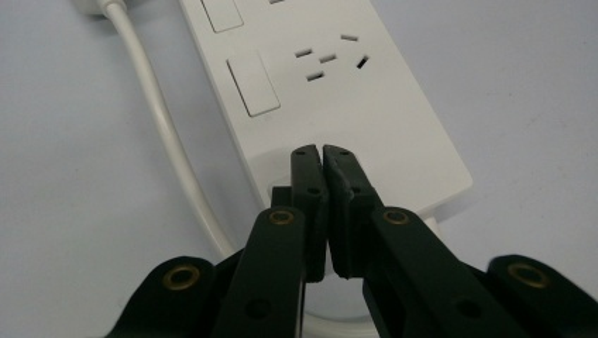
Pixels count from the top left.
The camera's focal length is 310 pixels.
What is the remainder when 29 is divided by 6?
The remainder when 29 is divided by 6 is 5.
As seen in the photo, which lies farther from the camera: the spot at pixel (488, 148) or the power strip at (339, 92)?
spot at pixel (488, 148)
please estimate depth for the spot at pixel (426, 131)
[cm]
13.2
Please estimate how far the spot at pixel (363, 75) lies from the power strip at (339, 92). [cm]
1.5
Q: distance between the spot at pixel (426, 131) and the spot at pixel (488, 148), in cm?
5.3
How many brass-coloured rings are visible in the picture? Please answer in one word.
Four
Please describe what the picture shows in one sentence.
A black two-fingered gripper is positioned over a white power strip with a white cable, which rests on a pale surface.
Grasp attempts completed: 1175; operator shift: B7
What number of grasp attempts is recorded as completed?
1175 grasp attempts
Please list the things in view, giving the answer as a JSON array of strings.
["white power strip", "white cable", "black gripper", "pale surface"]
